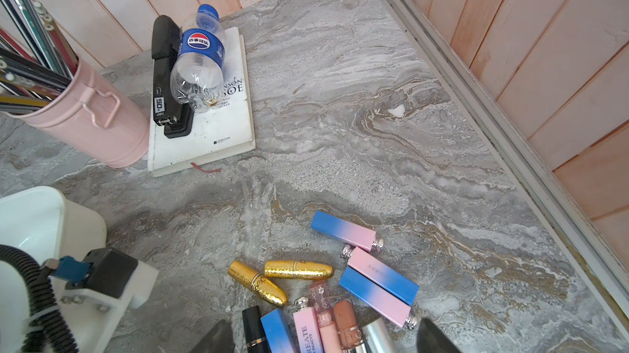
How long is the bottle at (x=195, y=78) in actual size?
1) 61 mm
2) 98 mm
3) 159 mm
3) 159 mm
